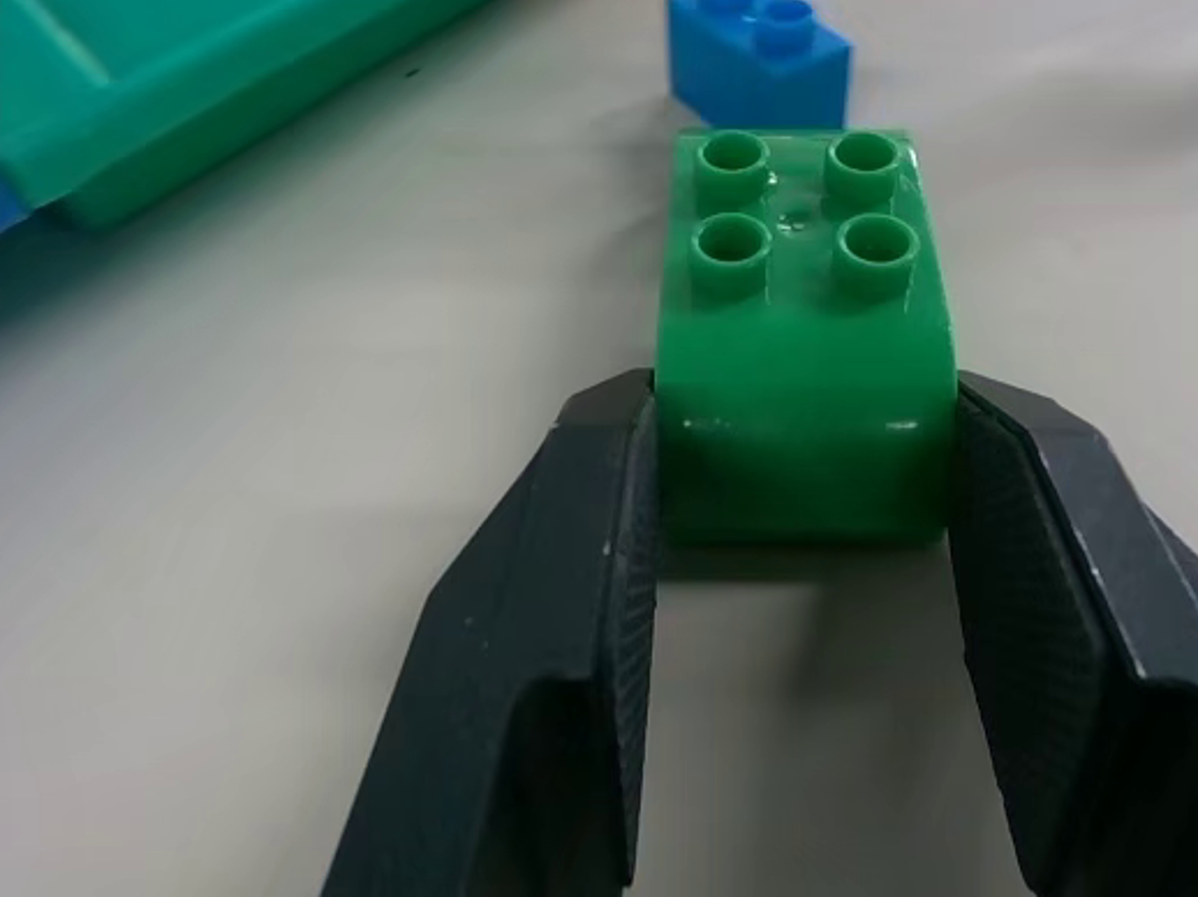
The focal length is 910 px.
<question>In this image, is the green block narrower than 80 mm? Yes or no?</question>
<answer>Yes.</answer>
